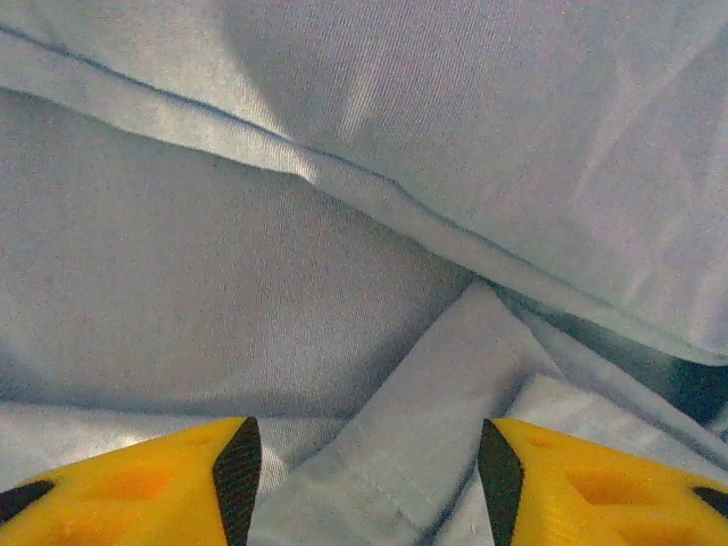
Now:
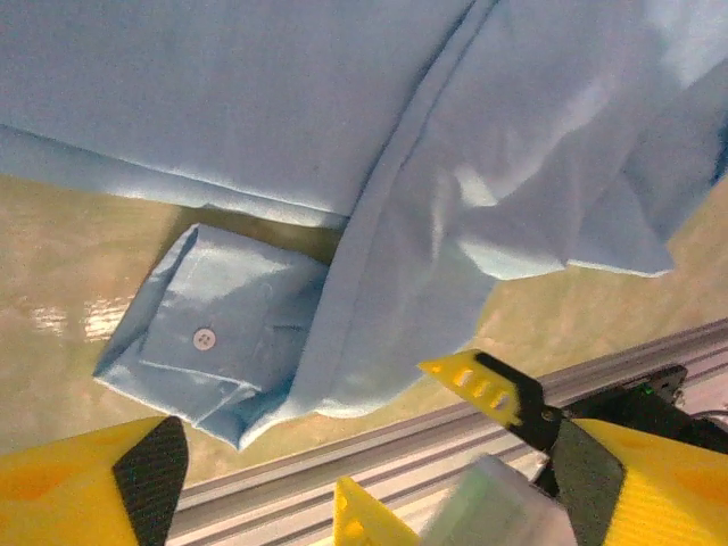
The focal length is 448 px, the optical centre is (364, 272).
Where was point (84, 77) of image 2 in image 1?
out of view
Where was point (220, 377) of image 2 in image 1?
out of view
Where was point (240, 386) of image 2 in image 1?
out of view
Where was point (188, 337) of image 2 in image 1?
out of view
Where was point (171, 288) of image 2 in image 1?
out of view
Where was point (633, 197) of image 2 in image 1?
out of view
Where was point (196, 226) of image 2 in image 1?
out of view
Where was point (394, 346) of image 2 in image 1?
out of view
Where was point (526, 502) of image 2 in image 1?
moved
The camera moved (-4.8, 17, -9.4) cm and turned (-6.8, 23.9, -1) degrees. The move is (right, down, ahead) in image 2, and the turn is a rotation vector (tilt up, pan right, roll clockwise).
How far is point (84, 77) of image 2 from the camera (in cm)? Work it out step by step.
Match in image 1: out of view, so can't triangulate
Estimated depth ≈ 17.8 cm
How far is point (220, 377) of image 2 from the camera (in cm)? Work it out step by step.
Match in image 1: out of view, so can't triangulate
Estimated depth ≈ 24.1 cm
